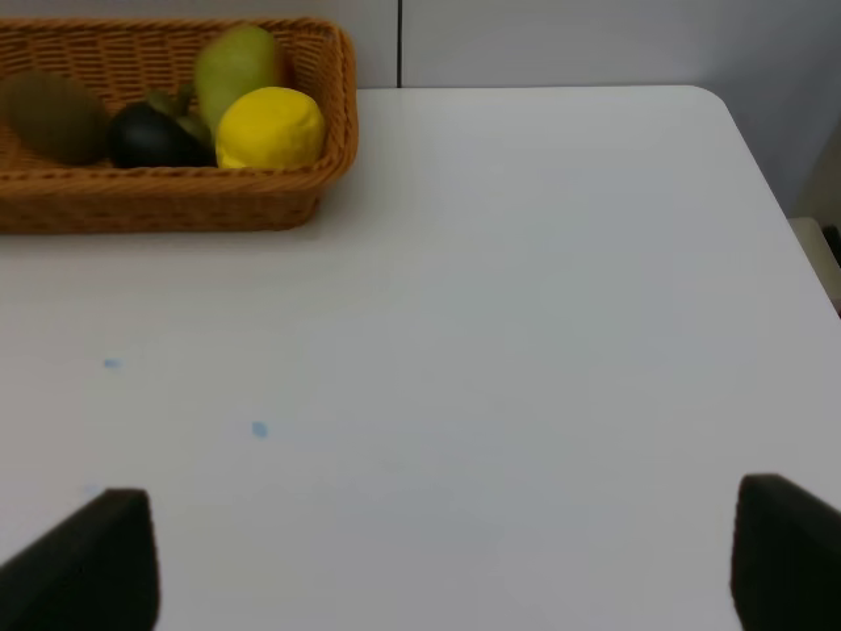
**Question:** What lateral offset do the fingertips have to make up to be aligned with the orange basket at <172, 197>? A rough figure will do.
**Answer:** 6 inches to the left

**Question:** By how much should the gripper move forward to bring its tips level with the orange basket at <172, 197>? A rough figure will do.
**Answer:** about 15 inches

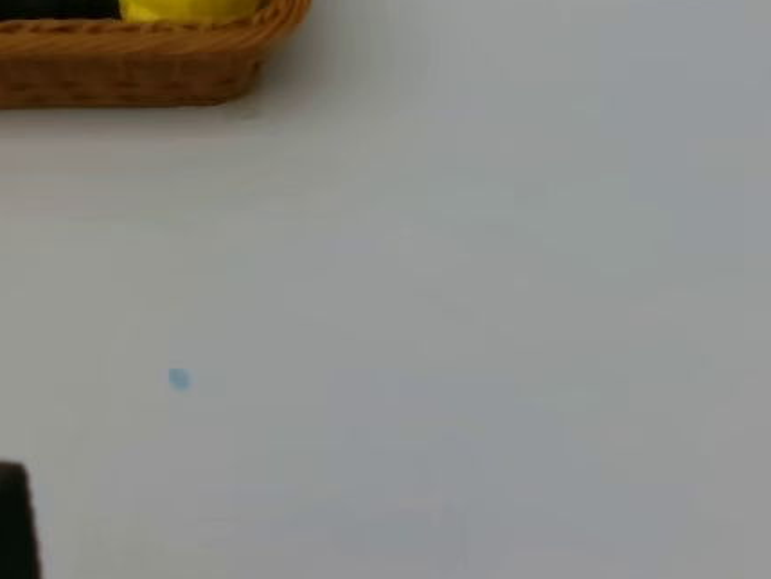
**Question:** What lateral offset do the fingertips have to make up to be aligned with the orange basket at <42, 63>? A rough figure will do.
**Answer:** 7 inches to the left

**Question:** By how much should the gripper move forward to bring its tips level with the orange basket at <42, 63>? A rough figure will do.
**Answer:** about 15 inches

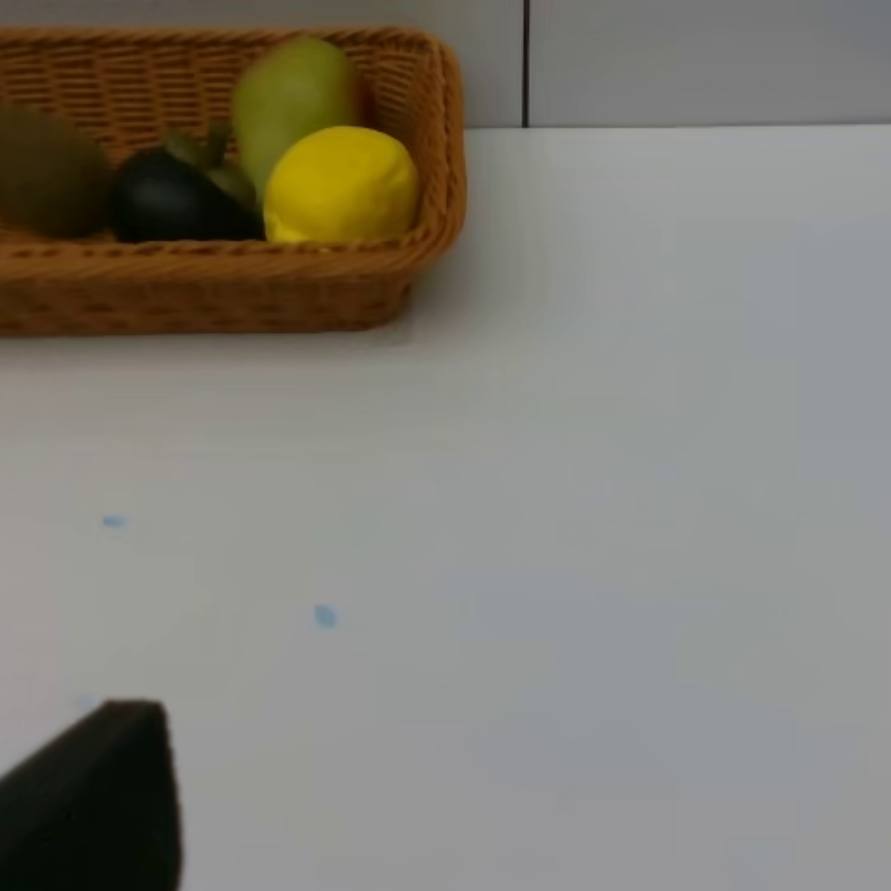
**Question:** What lateral offset do the fingertips have to make up to be aligned with the orange-tan basket at <181, 283>? A rough figure will do.
**Answer:** 6 inches to the left

**Question:** By how much should the gripper move forward to bring its tips level with the orange-tan basket at <181, 283>? A rough figure will do.
**Answer:** about 15 inches

